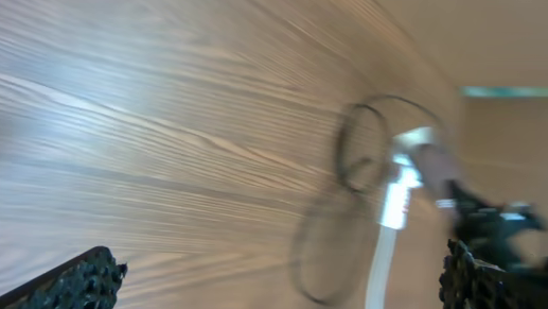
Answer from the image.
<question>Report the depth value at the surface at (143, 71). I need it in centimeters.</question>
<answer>41.3 cm</answer>
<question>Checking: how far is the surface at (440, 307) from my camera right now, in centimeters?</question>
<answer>107.3 cm</answer>
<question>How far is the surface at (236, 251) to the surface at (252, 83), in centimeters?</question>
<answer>25.7 cm</answer>
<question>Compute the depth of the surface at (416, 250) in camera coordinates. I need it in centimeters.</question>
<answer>95.6 cm</answer>
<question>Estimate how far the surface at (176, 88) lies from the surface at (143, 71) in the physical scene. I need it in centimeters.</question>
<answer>4.6 cm</answer>
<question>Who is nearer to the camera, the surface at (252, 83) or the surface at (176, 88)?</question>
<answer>the surface at (176, 88)</answer>
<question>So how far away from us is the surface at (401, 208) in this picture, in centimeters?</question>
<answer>82.1 cm</answer>
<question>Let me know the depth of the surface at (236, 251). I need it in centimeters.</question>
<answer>53.5 cm</answer>
